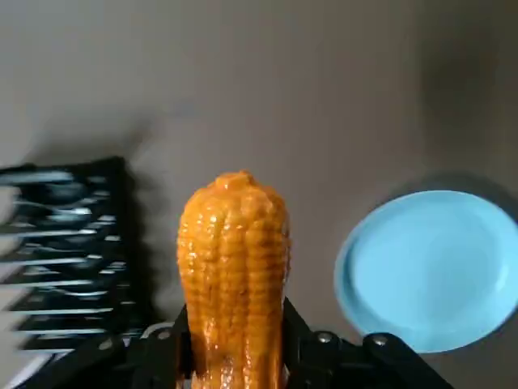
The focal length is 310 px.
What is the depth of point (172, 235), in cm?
35.3
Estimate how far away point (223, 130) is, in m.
0.316
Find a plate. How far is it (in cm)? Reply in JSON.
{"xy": [426, 267], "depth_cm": 33.1}
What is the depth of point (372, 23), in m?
0.278
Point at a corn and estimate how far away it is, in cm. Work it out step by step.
Pixel: (232, 234)
Edges: (181, 280), (284, 280)
Apparent size = 284 - 181 = 103 px
Physical size ≈ 3.8 cm
Depth = focal length × physical size / apparent size = 310 × 3.8 / 103 = 11.4 cm
